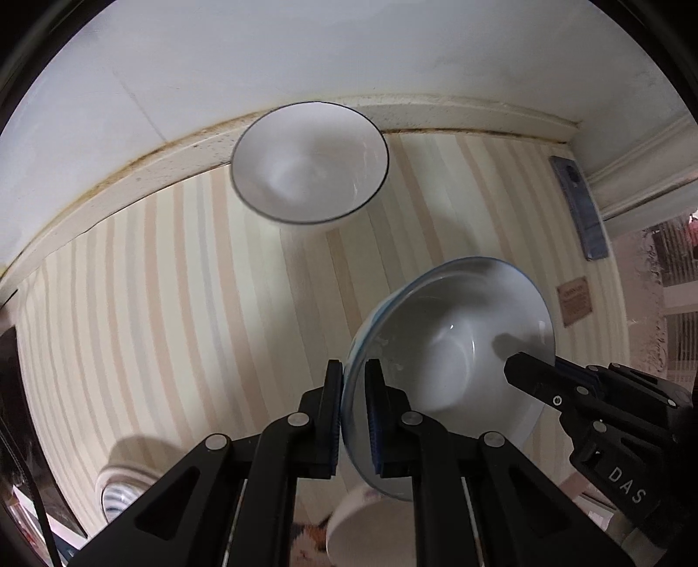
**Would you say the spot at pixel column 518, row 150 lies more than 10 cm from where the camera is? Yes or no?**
Yes.

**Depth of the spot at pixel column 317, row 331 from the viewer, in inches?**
Close to 9 in.

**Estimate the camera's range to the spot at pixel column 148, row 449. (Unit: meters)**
The camera is 0.20 m from the spot at pixel column 148, row 449.

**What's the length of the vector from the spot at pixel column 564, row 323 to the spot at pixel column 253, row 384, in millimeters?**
Roughly 371 mm.

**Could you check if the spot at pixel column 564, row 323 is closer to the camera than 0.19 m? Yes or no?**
No.

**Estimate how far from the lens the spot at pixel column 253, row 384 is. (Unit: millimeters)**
I'd say 224 mm.

